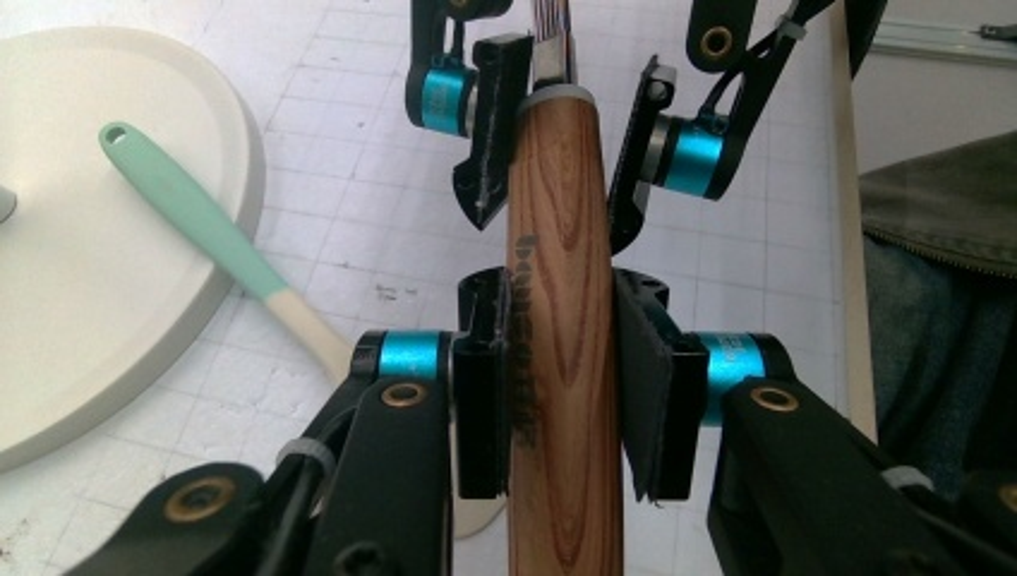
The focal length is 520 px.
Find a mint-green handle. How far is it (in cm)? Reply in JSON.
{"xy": [154, 174], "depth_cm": 19.3}
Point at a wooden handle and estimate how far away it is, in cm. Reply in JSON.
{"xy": [567, 452], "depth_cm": 7.3}
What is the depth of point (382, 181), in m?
0.215
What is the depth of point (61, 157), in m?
0.217
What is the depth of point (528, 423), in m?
0.076
